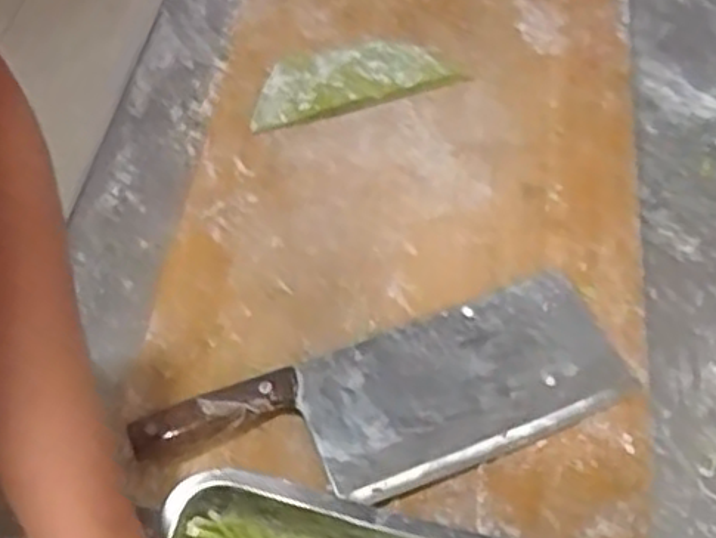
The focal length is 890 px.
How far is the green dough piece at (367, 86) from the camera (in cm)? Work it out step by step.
Edges: (250, 125), (466, 74)
Real size ≈ 20.3 cm
Size in the image = √((466 - 250)² + (125 - 74)²) = 222 px
Depth = focal length × real size / size in the image = 890 × 20.3 / 222 = 81.4 cm
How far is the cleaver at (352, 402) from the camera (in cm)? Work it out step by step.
Edges: (136, 459), (584, 300)
Real size ≈ 32.9 cm
Size in the image = √((584 - 136)² + (459 - 300)²) = 475 px
Depth = focal length × real size / size in the image = 890 × 32.9 / 475 = 61.6 cm
